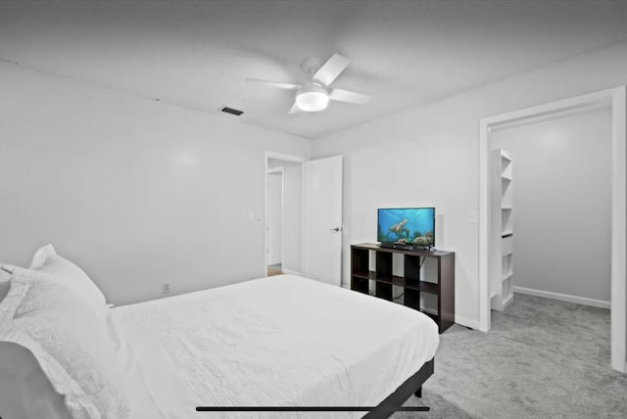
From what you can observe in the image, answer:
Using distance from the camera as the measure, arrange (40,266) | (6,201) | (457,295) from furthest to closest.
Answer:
(457,295) > (6,201) > (40,266)

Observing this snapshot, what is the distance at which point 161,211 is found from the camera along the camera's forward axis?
3230mm

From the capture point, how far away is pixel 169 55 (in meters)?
2.27

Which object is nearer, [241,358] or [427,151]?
[241,358]

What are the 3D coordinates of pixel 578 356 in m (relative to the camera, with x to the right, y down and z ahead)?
(2.28, 1.27, 2.34)

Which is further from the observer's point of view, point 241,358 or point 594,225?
point 594,225

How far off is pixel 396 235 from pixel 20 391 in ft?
10.7

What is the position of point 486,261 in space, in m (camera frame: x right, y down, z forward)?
(1.83, 0.55, 2.88)

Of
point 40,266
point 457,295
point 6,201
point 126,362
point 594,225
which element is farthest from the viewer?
point 594,225

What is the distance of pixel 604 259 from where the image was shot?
3586mm

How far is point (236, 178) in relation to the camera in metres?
3.91

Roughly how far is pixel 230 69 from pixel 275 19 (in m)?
0.81

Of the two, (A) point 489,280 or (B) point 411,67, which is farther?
(A) point 489,280

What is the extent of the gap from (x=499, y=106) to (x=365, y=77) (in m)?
1.42

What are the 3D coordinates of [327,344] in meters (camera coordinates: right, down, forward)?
(0.07, 0.67, 1.36)

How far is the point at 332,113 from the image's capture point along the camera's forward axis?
3662 millimetres

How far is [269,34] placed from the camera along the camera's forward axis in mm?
1997

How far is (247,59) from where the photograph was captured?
2307 mm

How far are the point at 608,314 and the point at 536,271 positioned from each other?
931 millimetres

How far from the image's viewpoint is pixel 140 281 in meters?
3.06

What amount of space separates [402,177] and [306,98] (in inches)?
73.2

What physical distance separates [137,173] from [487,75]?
3.80 meters

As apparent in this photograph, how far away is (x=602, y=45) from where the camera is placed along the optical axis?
2.21 meters
